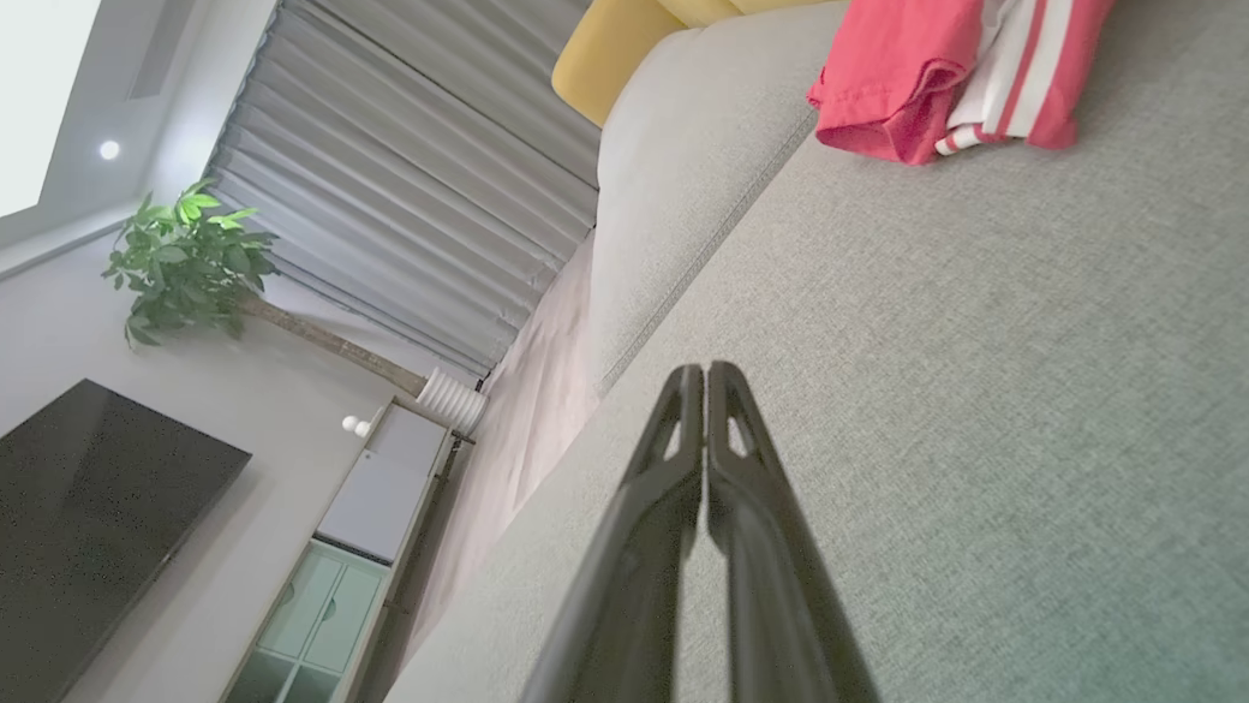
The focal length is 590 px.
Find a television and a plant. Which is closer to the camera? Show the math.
Television: at (51, 541), depth: about 184.1 cm
Plant: at (187, 257), depth: about 276.9 cm
Compare the depths: 184.1 < 276.9
Closer: television
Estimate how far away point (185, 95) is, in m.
3.157
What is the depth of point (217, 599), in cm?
210.2
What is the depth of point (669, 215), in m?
0.694
